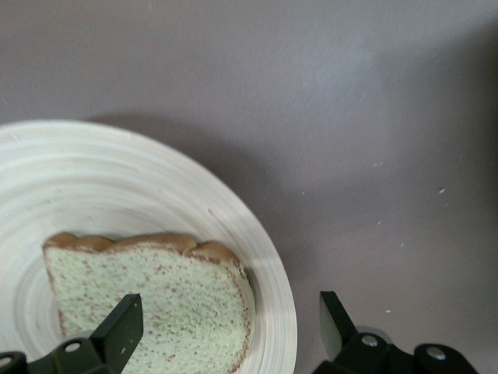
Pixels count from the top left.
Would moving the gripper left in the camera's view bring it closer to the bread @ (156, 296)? yes
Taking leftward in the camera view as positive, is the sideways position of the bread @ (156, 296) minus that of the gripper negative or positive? positive
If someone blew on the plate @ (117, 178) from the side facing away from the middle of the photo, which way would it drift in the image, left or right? right
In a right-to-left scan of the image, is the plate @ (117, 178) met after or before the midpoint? after
